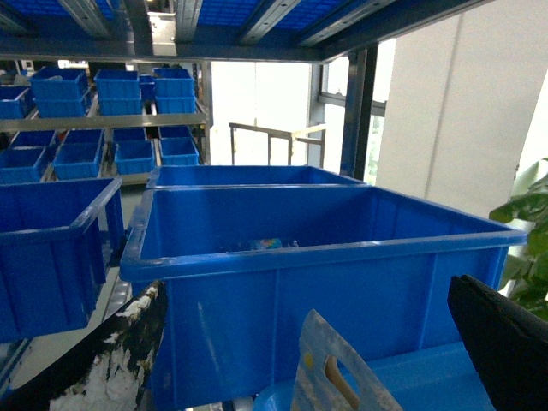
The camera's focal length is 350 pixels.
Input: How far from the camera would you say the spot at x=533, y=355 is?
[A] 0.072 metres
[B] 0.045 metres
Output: A
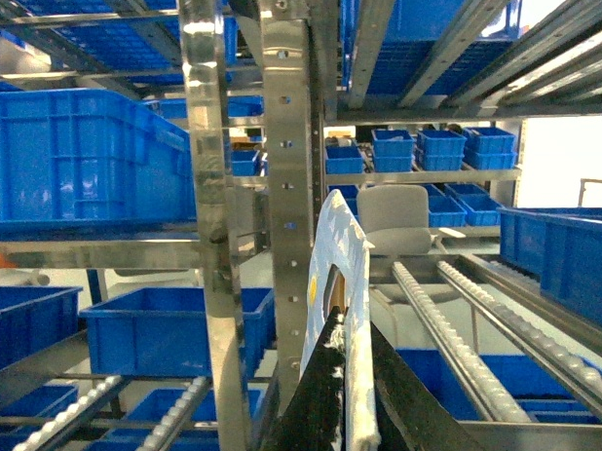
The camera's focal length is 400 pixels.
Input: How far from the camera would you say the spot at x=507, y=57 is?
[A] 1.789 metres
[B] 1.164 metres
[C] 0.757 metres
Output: C
